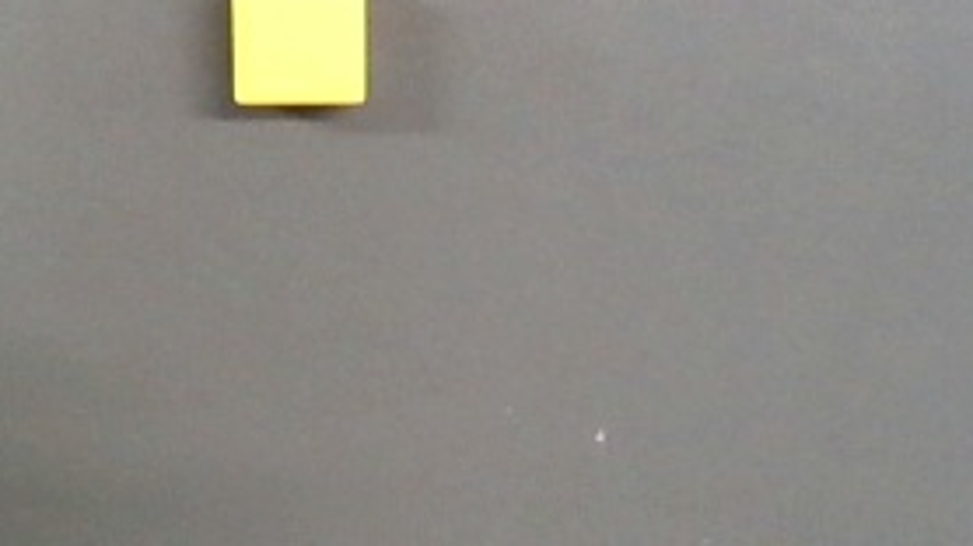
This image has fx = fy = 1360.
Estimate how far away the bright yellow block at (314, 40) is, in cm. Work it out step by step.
True size ≈ 5.1 cm
Opposite edges: (232, 40), (365, 40)
Apparent size = 365 - 232 = 133 px
Depth = focal length · true size / apparent size = 1360 · 5.1 / 133 = 52.2 cm
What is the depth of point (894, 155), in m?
0.571
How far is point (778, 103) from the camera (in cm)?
56.8
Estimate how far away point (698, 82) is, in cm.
56.7
